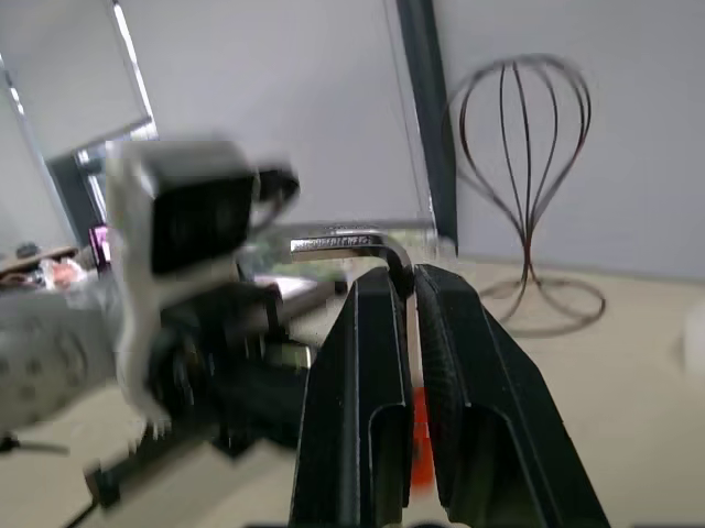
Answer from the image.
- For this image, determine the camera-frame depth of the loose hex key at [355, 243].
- About 10.2 cm.
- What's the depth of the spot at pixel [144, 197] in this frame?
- About 13.6 cm.
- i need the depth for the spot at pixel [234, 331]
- About 15.4 cm.
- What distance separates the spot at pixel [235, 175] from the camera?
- About 15.5 cm.
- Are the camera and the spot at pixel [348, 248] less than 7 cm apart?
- No.
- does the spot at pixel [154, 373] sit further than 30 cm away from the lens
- No.
